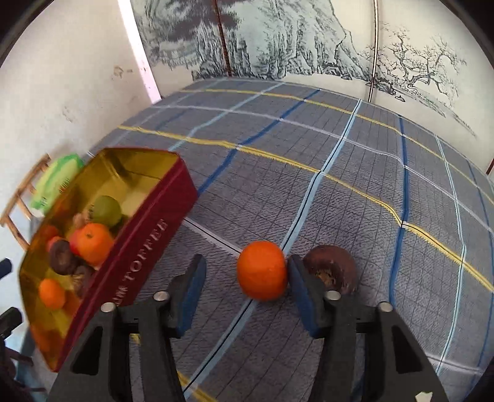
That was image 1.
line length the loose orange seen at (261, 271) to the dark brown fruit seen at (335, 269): 4.5 centimetres
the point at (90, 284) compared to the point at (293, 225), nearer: The point at (90, 284)
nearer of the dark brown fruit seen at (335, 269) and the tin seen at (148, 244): The dark brown fruit
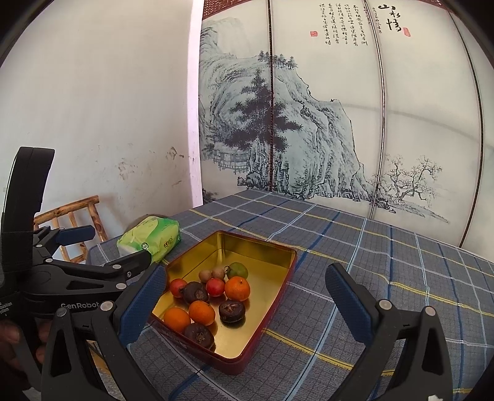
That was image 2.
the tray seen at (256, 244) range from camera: 37.1 centimetres
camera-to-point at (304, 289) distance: 30.4 centimetres
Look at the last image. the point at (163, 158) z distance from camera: 102.9 centimetres
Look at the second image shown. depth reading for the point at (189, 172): 120.5 centimetres
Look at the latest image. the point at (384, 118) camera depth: 53.0 centimetres
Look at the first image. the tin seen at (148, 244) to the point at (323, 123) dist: 28.9 centimetres
